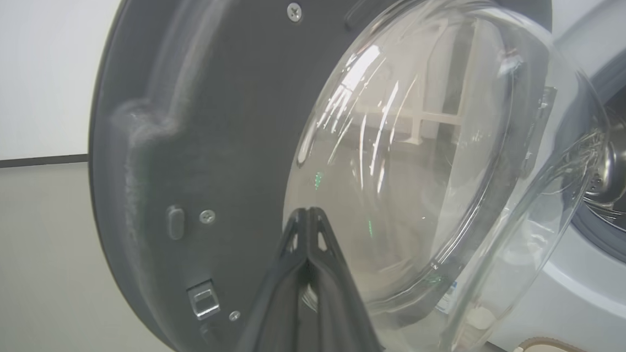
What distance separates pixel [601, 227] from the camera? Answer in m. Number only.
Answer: 0.372
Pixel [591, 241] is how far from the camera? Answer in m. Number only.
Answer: 0.384
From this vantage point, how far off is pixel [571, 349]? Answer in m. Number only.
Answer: 0.406
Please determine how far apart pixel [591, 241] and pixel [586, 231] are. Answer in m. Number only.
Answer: 0.017
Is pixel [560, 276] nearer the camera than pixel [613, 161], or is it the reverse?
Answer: pixel [613, 161]
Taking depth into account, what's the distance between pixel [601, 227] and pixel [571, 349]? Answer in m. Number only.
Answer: 0.212
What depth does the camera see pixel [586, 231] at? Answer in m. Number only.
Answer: 0.386
